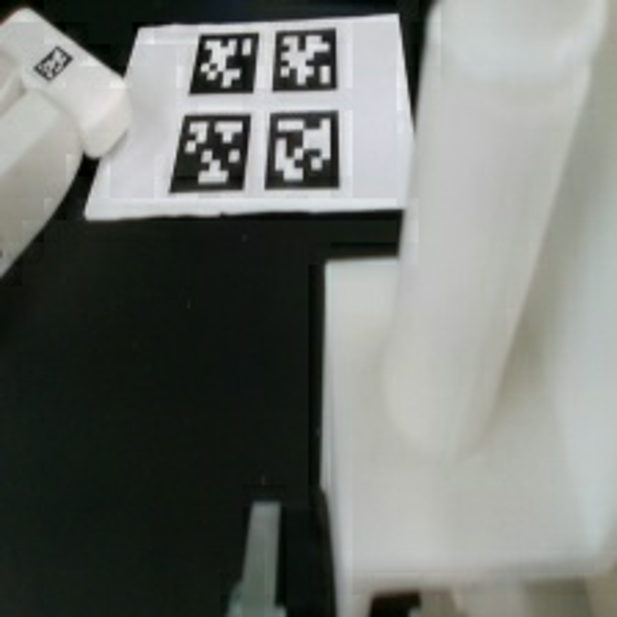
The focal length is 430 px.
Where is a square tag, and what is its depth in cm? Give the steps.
Location: (210, 155)
Endpoints: (177, 154), (246, 154)
Size in pixels = 246 - 177 = 69 px
Physical size ≈ 4.6 cm
Depth = focal length · physical size / size in pixels = 430 · 4.6 / 69 = 28.7 cm
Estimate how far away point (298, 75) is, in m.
0.319
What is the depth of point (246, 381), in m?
0.218
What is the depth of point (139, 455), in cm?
20.5
